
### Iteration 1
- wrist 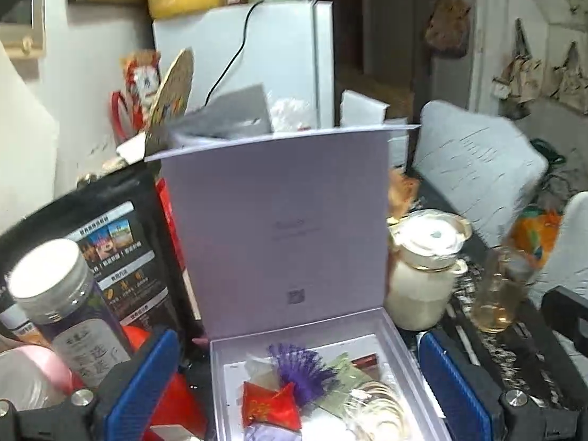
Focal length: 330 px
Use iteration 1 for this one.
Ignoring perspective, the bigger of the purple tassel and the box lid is the box lid.

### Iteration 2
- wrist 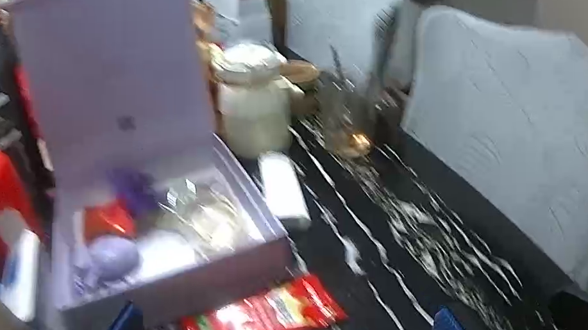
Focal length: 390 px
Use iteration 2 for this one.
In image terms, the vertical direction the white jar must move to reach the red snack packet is down.
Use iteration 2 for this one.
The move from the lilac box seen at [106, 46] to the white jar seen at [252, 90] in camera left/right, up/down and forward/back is 16.9 centimeters to the right, 4.2 centimeters down and 7.7 centimeters forward.
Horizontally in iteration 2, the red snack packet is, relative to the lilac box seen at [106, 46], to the right.
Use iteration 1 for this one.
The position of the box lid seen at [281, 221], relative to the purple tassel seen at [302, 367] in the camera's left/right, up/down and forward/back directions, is 2.1 centimeters to the left, 16.2 centimeters up and 3.0 centimeters back.
